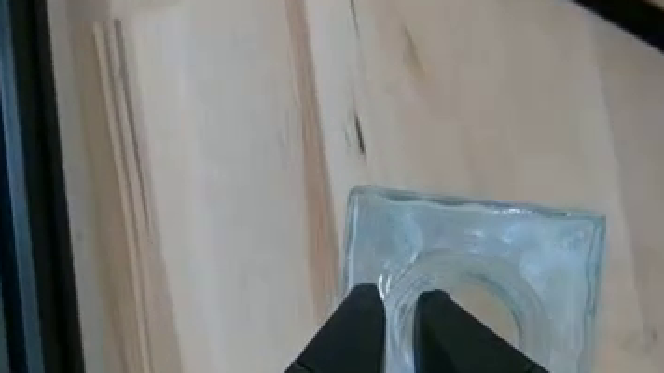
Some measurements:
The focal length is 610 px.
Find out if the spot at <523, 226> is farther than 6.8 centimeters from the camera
yes
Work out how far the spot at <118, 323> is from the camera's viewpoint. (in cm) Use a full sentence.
From the viewpoint of this photo, the spot at <118, 323> is 18.4 centimeters away.
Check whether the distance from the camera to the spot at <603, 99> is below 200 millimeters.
yes
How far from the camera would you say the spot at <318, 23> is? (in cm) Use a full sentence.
The estimated depth of the spot at <318, 23> from the camera is 17.9 centimeters.
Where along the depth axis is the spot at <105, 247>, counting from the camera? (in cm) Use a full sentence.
The spot at <105, 247> lies at roughly 18.5 centimeters from the camera.
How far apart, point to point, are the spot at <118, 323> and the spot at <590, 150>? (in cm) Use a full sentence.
distance from the spot at <118, 323> to the spot at <590, 150> is roughly 14.7 centimeters
